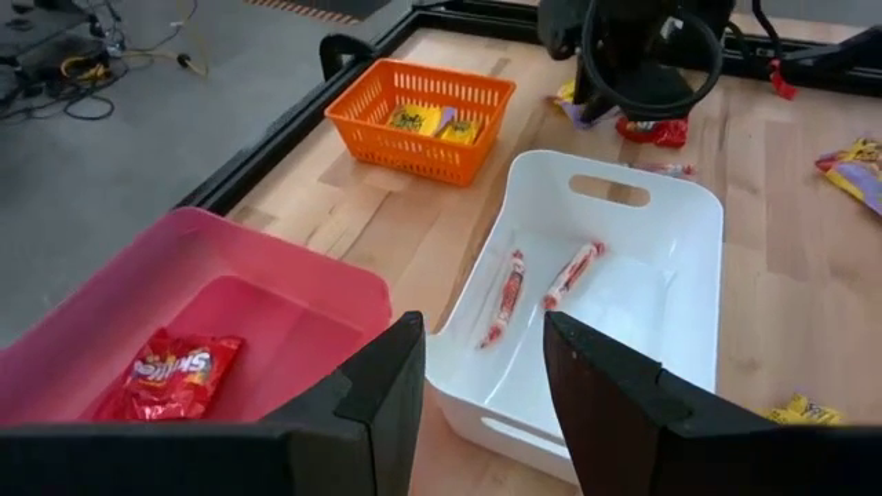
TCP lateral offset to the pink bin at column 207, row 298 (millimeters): left: 198
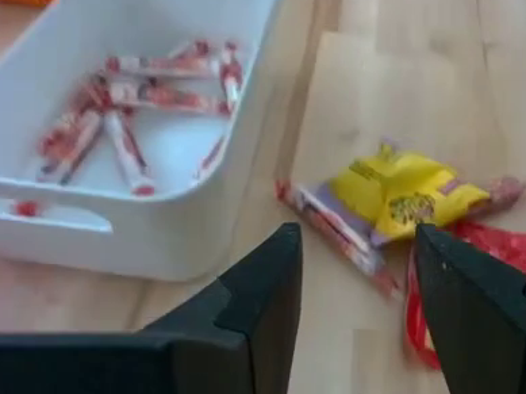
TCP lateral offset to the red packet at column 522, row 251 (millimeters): right: 95
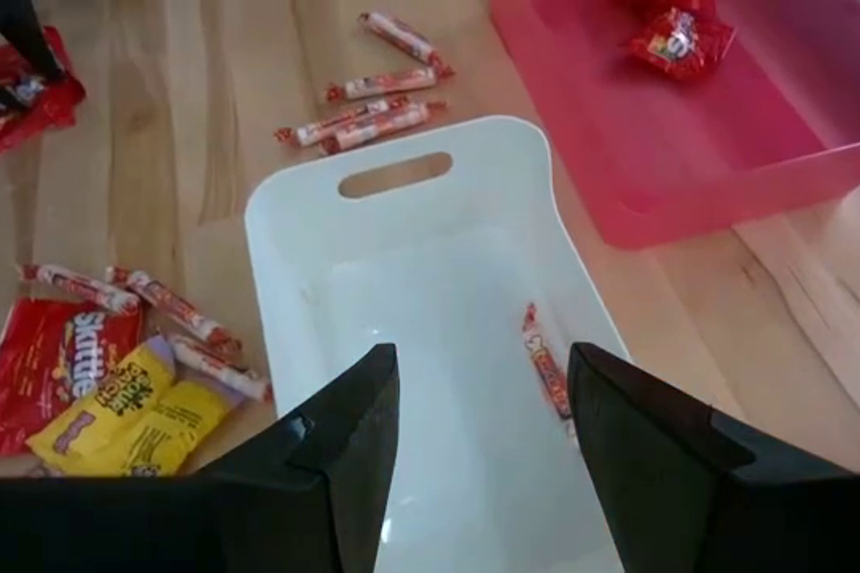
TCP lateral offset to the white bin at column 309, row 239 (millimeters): left: 82
